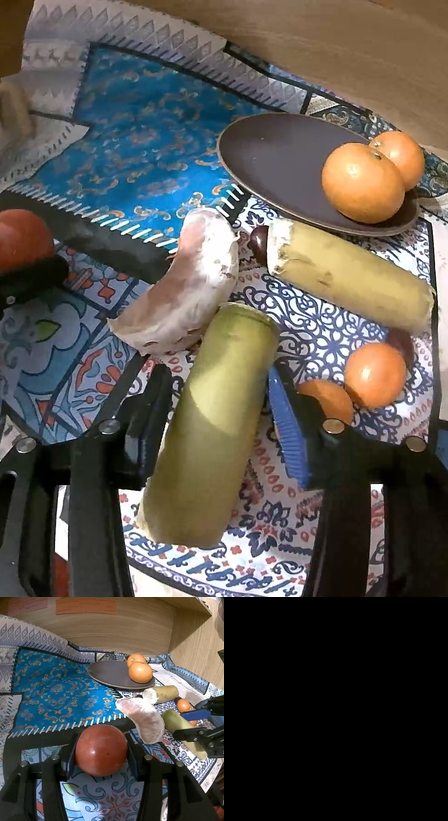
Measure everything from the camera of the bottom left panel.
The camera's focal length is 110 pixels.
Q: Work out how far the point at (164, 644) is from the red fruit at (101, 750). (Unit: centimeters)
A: I'd say 57.4 cm.
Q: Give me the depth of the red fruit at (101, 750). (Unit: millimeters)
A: Depth: 79 mm.
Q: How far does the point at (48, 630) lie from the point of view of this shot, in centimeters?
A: About 24.7 cm from the camera.
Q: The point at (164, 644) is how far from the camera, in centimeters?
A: Looks like 43.8 cm.
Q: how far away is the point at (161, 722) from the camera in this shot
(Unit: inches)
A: 6.4 in or so.
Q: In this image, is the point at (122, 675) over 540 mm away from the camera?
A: Nope
